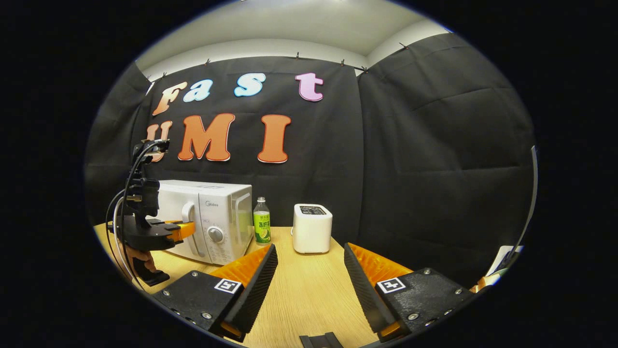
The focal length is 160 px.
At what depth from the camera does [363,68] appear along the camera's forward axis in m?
0.91

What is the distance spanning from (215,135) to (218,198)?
56.3 cm

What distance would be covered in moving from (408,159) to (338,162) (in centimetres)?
36.6

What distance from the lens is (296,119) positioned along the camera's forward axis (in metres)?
0.77

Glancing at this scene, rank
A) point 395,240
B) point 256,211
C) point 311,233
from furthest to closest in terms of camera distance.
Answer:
point 395,240 → point 256,211 → point 311,233

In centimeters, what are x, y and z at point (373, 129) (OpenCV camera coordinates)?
(38.2, -33.0, 82.9)

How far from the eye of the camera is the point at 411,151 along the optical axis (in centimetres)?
59.8

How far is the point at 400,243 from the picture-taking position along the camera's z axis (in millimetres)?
572

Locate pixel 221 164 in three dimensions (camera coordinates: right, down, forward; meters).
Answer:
(-0.456, -0.080, 0.698)

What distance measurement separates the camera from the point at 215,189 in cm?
32.5

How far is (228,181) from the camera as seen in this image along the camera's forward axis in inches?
28.02

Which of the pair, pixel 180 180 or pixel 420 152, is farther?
pixel 180 180

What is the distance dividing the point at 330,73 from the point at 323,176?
2.654 ft

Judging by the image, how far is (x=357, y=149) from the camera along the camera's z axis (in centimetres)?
83.0

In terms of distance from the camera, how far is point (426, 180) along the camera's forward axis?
20.34 inches

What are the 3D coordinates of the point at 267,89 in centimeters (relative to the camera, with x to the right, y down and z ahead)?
(-24.7, -57.1, 72.2)

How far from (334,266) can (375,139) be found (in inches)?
30.11

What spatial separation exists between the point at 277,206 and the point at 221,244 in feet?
1.55

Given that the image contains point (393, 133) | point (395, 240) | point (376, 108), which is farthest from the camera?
point (376, 108)

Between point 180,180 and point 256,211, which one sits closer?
point 256,211

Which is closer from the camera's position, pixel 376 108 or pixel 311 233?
pixel 311 233

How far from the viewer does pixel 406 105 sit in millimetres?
604

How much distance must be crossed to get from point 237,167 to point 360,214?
0.74 metres
